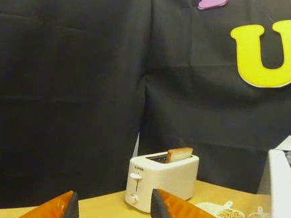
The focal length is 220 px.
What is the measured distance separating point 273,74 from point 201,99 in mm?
333

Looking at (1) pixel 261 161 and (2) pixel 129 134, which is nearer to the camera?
(1) pixel 261 161

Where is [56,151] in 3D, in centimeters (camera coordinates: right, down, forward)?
(-34.8, 19.4, 79.5)

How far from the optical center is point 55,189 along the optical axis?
0.792m

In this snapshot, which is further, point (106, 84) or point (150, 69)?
point (150, 69)

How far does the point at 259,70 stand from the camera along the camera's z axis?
2.454 feet

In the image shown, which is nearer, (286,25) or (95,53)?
(286,25)

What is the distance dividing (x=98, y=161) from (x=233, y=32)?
0.874m

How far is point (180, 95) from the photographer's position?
3.188 feet

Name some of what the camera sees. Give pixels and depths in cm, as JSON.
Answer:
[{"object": "white toaster", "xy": [161, 179], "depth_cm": 51.6}]

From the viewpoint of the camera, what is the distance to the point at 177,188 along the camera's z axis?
565 mm

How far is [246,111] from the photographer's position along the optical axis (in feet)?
2.536

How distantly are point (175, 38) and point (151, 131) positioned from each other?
534 mm

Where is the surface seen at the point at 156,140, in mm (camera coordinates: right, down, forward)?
(56, 171, 1023)

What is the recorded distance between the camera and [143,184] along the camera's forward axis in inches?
19.85

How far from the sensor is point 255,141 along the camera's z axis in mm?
738

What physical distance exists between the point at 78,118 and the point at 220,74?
62.1cm

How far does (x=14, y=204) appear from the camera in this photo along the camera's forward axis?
0.675m
